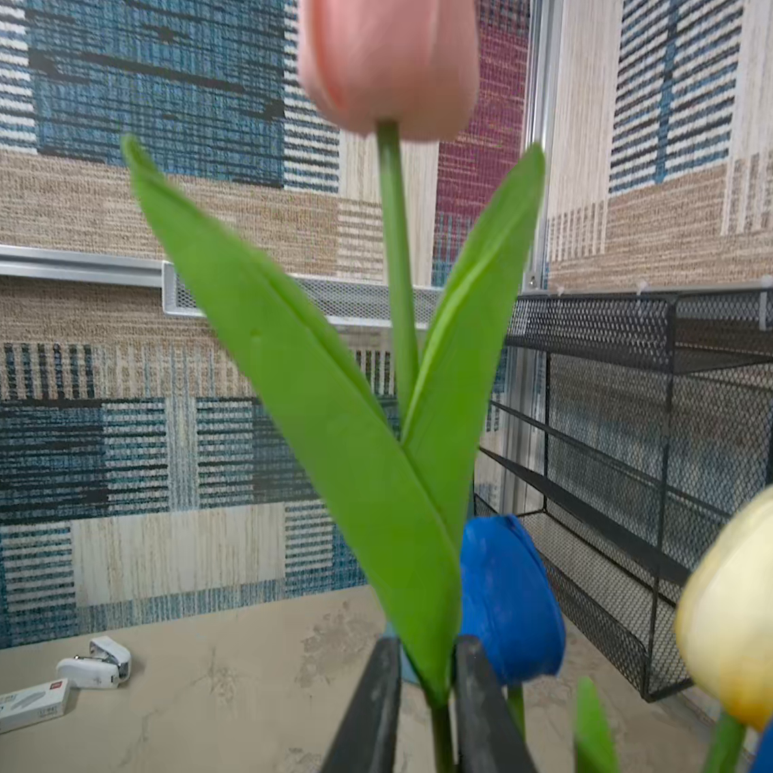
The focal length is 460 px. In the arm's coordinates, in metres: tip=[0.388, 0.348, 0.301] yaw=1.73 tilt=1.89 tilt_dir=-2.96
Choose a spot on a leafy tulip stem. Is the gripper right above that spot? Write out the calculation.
Leafy tulip stem: pixel (388, 132)
Spot straight below the gripper: (424, 668)
Gap right in the picture ≈ -0.013 m
Gap up in the picture ≈ 0.009 m
Picture right, in the arm's axes = (cos(yaw), sin(yaw)) = (cos(1.73), sin(1.73)) = (-0.159, 0.987)
Picture up, in the arm's axes = (-sin(yaw), cos(yaw)) = (-0.987, -0.159)
Move = gap right × picture right + gap up × picture up = -0.013 × (-0.159, 0.987) + 0.009 × (-0.987, -0.159) = (-0.007, -0.014) m
New position = tip + move = (0.388, 0.348) + (-0.007, -0.014) = (0.381, 0.334) m
Distance to move = √((-0.007)² + (-0.014)²) = 0.016 m
Lined up (within 0.02 m)? 0.016 < 0.02, so yes
